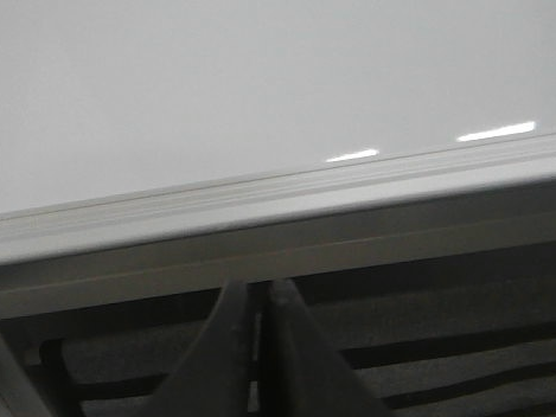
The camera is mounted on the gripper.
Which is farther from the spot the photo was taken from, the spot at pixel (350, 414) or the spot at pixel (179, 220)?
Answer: The spot at pixel (179, 220)
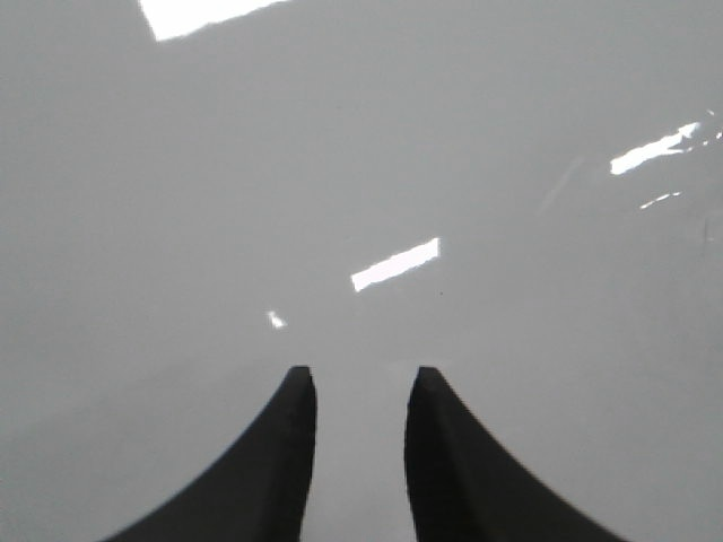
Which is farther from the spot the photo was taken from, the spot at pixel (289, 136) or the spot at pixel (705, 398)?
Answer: The spot at pixel (705, 398)
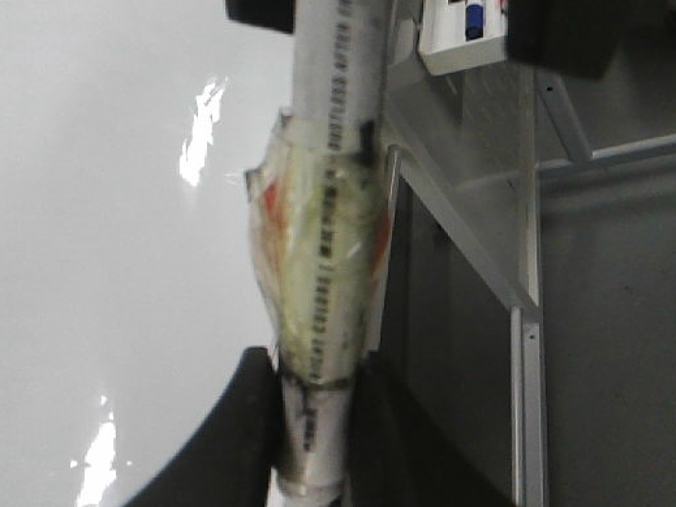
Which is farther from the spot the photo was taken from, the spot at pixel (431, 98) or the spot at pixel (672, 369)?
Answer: The spot at pixel (672, 369)
